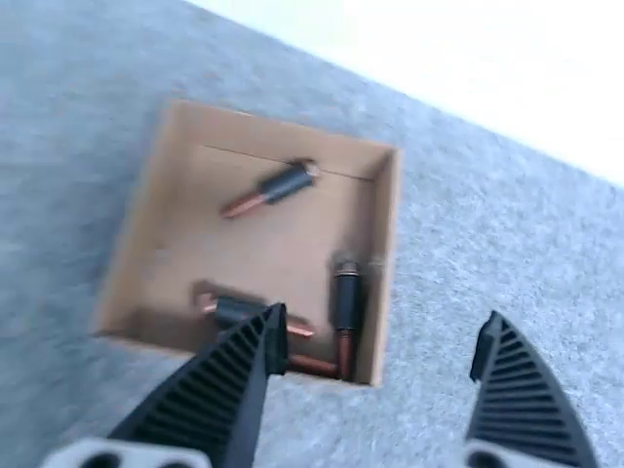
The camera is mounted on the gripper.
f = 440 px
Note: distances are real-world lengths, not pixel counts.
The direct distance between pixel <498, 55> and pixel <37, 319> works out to 0.340 metres.
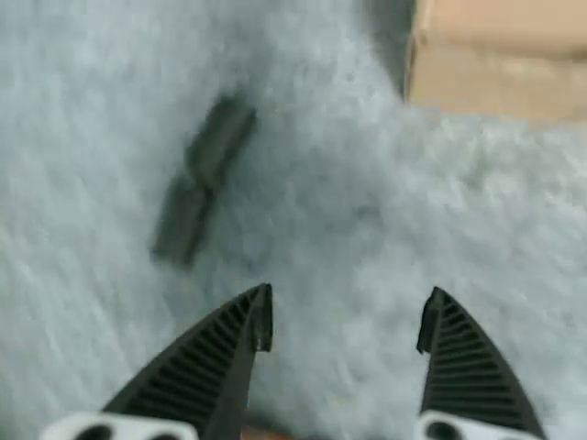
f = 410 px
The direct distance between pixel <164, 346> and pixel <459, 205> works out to 0.137 metres.
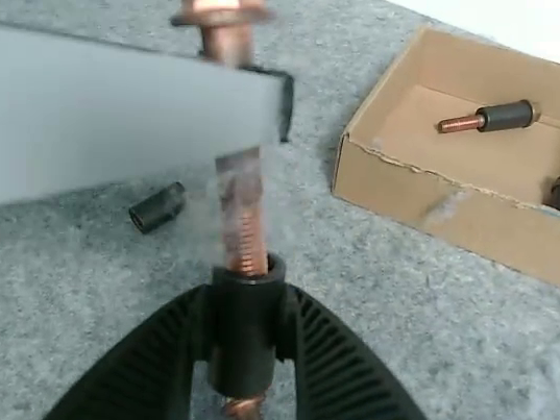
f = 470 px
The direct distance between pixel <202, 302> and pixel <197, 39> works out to 0.365 metres.
